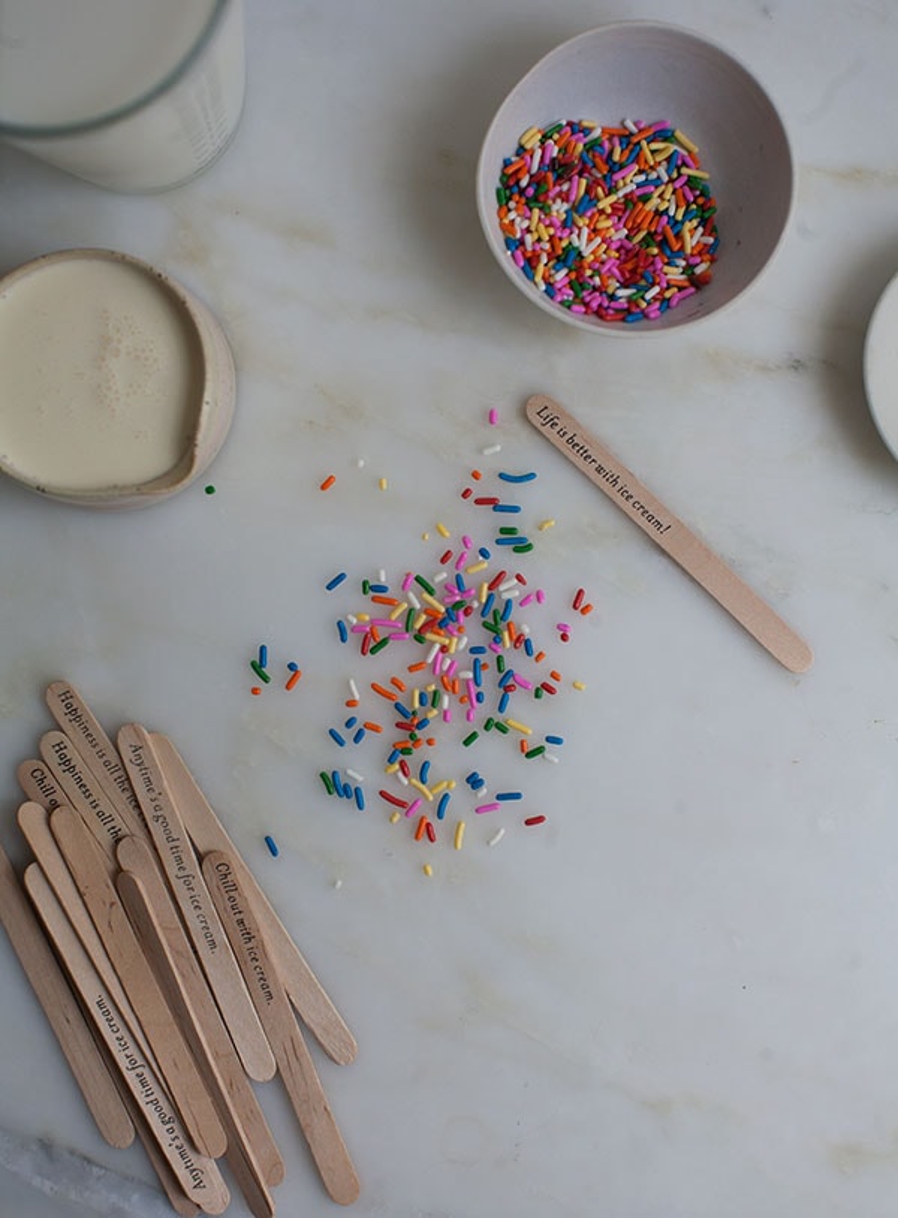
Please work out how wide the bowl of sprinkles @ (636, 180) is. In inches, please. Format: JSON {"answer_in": 3.6}
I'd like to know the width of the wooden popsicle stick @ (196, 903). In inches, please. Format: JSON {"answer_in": 0.3}
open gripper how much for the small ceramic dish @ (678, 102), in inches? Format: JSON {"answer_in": 3.5}
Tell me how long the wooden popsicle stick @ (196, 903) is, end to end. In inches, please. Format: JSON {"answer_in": 4.4}
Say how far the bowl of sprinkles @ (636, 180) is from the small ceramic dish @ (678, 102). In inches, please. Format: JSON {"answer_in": 1.0}
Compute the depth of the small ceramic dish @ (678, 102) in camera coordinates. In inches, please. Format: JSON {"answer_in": 20.2}
